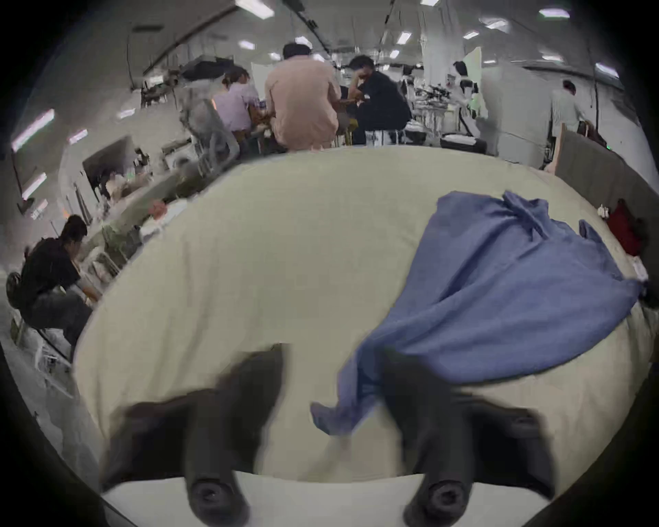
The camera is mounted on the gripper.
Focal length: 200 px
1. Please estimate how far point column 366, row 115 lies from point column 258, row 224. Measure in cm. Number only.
177.7
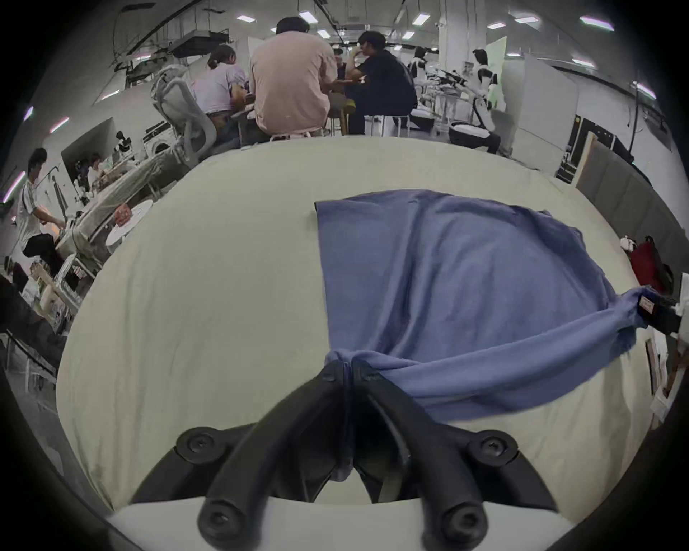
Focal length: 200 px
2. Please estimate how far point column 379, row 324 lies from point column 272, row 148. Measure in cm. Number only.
77.0
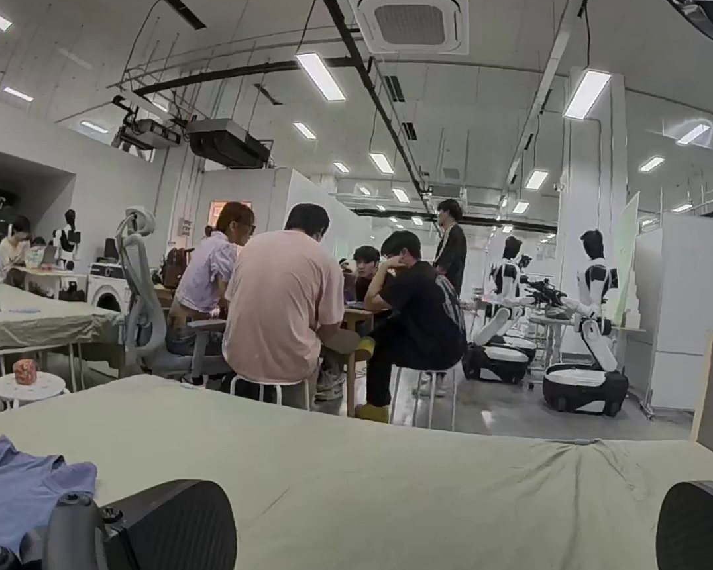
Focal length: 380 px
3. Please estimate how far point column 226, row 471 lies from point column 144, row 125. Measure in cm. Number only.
738.0
